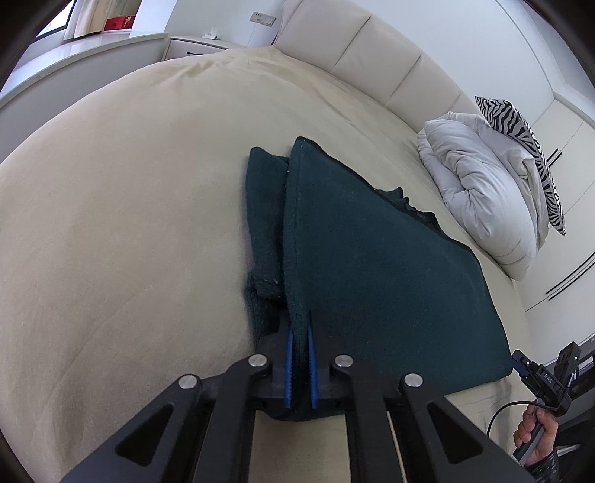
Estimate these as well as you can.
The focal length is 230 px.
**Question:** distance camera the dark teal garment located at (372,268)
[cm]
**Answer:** 18.6 centimetres

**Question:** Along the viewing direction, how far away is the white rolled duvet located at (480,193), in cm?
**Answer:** 46.4 centimetres

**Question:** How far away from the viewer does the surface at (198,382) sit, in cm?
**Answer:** 6.6 centimetres

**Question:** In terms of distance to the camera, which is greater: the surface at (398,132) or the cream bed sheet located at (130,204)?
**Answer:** The surface at (398,132)

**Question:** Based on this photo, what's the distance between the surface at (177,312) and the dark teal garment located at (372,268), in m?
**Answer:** 0.151 metres

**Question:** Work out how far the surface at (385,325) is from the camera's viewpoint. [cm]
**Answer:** 16.3 centimetres

